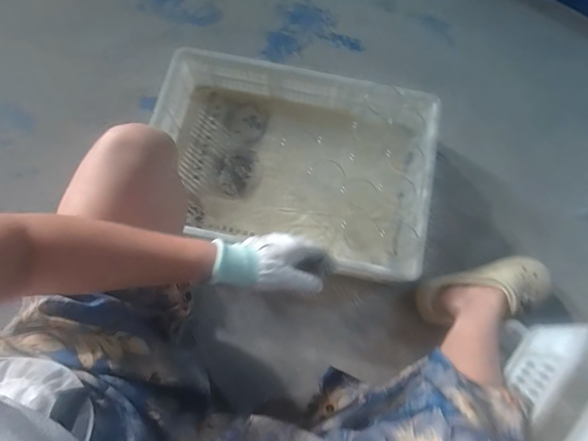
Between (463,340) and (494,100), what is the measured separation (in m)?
0.720

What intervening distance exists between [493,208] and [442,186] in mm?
134

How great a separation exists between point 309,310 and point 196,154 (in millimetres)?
451

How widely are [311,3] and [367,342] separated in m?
0.912

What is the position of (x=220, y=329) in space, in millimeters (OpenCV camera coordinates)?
(-155, 229, 776)

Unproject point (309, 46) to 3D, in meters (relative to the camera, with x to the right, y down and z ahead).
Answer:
(0.042, -0.473, 1.001)

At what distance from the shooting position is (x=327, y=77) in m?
0.834

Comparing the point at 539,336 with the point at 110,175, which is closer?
the point at 110,175

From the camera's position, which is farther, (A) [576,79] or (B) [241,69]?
(A) [576,79]

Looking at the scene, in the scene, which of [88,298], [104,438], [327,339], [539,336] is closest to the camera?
[104,438]

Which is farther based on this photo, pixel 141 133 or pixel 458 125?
pixel 458 125

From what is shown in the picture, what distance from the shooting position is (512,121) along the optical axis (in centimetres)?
102.9

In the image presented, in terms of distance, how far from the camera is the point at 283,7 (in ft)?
3.371

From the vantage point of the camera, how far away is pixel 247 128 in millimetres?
903

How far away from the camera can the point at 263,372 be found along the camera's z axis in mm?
764

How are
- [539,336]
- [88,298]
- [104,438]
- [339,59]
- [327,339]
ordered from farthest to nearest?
[339,59] → [327,339] → [539,336] → [88,298] → [104,438]

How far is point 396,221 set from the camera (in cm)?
75.6

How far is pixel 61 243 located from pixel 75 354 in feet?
0.562

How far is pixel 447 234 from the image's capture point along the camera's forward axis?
0.879 metres

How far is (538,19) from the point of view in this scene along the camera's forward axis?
1042 millimetres

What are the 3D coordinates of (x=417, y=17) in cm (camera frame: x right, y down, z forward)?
(34.6, -56.8, 102.9)

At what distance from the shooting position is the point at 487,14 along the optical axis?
103.8cm

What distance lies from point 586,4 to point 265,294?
119.2cm
